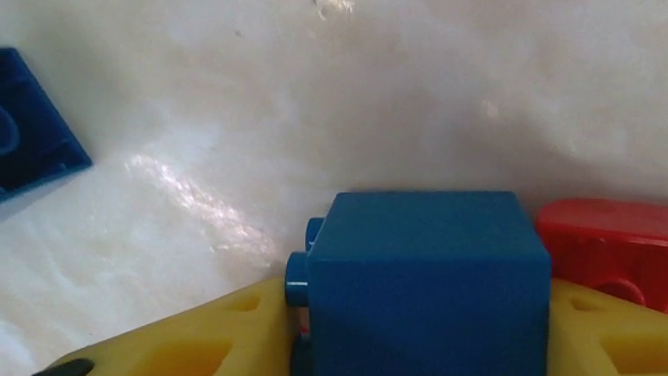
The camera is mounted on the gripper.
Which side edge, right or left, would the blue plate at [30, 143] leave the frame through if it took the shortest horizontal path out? Left
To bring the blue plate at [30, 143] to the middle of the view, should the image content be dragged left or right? Right
